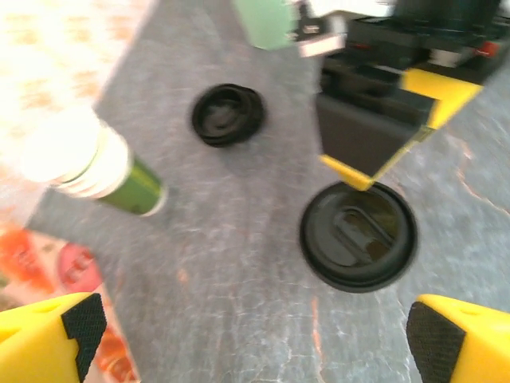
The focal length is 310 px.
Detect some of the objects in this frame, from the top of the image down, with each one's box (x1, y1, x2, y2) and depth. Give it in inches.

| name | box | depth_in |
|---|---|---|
| orange patterned placemat | [0, 0, 156, 225] | 21.2 |
| light green cup | [233, 0, 296, 50] | 18.5 |
| black plastic lid | [191, 84, 265, 148] | 17.0 |
| black plastic lid | [300, 183, 418, 293] | 9.2 |
| orange patterned placemat | [0, 223, 140, 383] | 13.8 |

